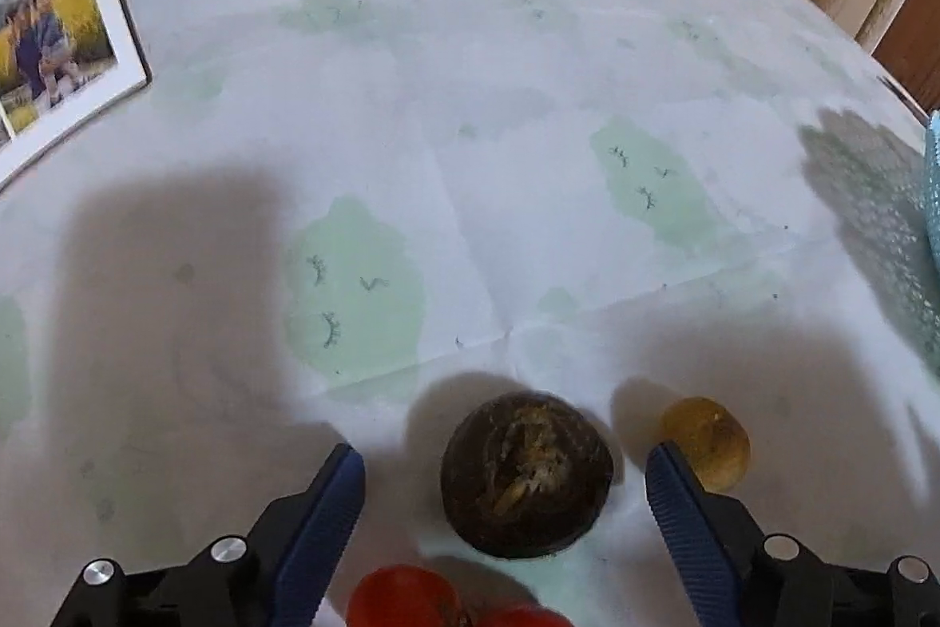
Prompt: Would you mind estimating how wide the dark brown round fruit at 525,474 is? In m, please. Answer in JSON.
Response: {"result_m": 0.039}

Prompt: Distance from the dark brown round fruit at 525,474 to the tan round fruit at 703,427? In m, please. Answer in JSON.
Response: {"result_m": 0.050}

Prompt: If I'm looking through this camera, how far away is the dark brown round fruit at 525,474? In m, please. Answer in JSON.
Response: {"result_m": 0.101}

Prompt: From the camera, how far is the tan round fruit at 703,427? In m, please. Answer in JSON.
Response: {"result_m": 0.118}

